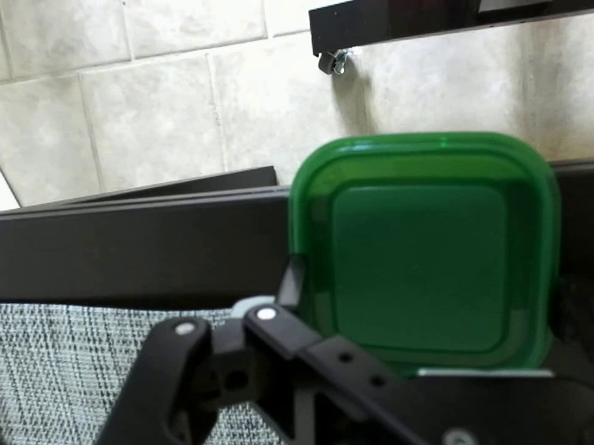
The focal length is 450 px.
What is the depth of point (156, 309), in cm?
17.9
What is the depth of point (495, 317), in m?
0.152
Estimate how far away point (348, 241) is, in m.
0.156
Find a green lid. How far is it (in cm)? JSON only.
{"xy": [424, 211], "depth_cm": 14.8}
